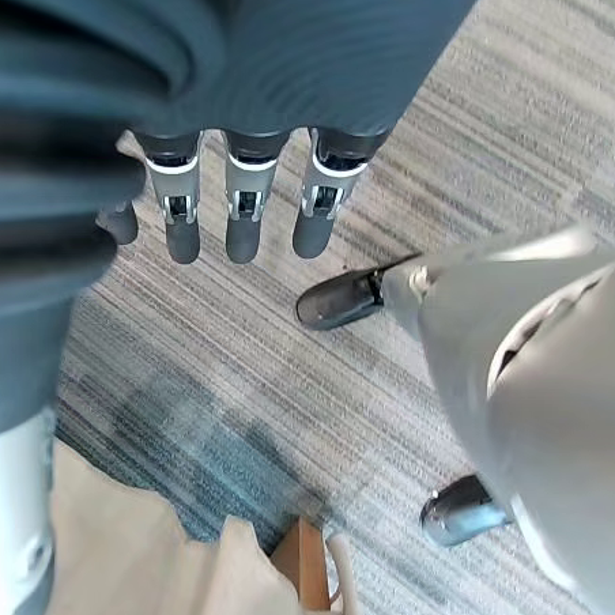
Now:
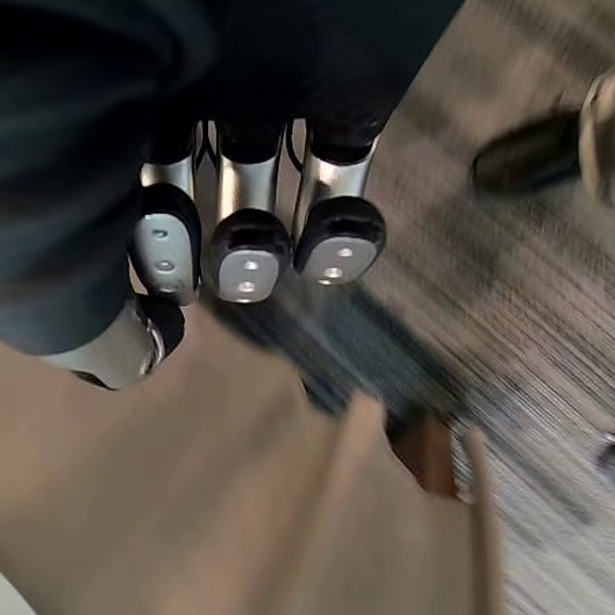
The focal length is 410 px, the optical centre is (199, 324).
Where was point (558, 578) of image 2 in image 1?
out of view
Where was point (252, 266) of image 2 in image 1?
moved
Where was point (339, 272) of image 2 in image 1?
moved
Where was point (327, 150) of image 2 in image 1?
on the gripper
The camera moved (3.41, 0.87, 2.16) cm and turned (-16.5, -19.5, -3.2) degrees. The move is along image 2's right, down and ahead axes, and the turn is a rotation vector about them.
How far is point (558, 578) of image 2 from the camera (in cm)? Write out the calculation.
Same point in image 1: out of view, so can't triangulate
Estimated depth: about 59.0 cm
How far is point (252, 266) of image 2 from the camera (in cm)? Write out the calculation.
Same point in image 1: it moved, so can't triangulate
Estimated depth: about 11.2 cm
